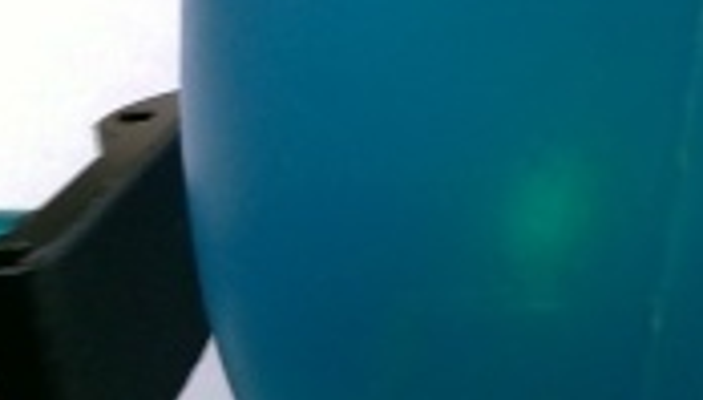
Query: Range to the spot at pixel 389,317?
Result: 6.1 cm
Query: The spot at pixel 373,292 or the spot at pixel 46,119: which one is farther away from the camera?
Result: The spot at pixel 46,119
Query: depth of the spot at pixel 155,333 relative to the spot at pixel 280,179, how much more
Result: 2.8 cm
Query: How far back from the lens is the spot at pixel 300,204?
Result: 6.1 cm
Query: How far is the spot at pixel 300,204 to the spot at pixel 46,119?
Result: 17.6 cm
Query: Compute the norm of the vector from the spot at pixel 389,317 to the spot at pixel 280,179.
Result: 1.2 cm
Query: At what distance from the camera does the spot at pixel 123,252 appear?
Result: 8.4 cm
